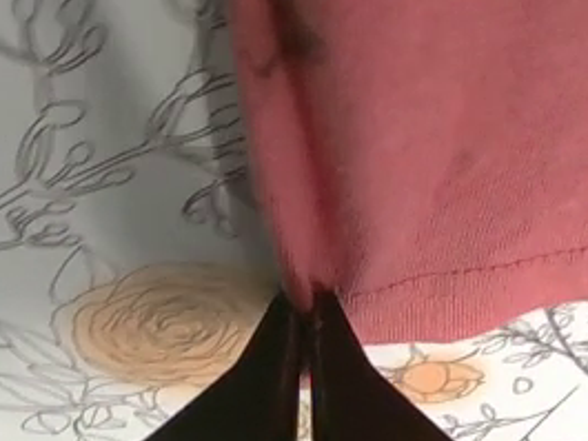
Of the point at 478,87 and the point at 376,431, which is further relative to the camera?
the point at 478,87

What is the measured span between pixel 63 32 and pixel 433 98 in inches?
1.94

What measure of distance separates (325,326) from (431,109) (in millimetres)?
33

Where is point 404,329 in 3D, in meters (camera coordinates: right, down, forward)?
(0.020, 0.019, 0.156)

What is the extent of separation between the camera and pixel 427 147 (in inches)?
4.91

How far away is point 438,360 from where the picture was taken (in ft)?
0.57

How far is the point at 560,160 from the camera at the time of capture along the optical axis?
130mm

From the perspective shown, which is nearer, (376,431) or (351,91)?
(376,431)

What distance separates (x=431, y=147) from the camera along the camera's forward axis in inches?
4.92

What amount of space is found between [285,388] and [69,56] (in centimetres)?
4.7

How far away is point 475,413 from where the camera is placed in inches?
7.59

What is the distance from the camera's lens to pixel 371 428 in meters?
0.08

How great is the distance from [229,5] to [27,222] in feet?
0.16

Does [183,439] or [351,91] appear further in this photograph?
[351,91]

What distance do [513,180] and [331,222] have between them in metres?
0.03

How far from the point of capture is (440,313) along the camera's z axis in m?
0.15

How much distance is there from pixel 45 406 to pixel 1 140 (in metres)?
0.07

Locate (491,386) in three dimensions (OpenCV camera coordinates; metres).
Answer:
(0.042, 0.035, 0.184)

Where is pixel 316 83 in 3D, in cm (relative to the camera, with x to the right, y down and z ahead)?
(0.3, -1.8, 11.4)

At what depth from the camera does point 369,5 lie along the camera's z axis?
105 millimetres

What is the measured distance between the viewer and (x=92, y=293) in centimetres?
14.3
